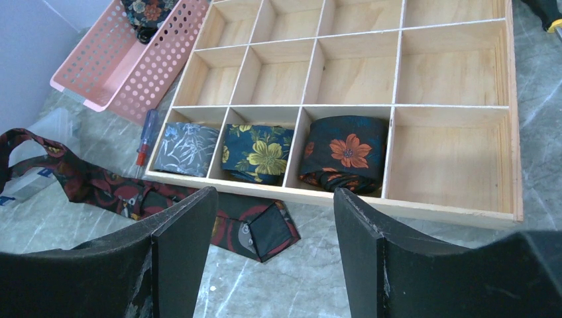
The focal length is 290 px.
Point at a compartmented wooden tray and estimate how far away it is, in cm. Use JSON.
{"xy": [252, 75], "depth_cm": 45.3}
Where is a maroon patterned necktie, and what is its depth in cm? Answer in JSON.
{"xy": [254, 231], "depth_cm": 37.0}
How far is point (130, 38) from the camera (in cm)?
63.6
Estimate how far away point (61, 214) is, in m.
0.52
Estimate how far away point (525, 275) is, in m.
0.04
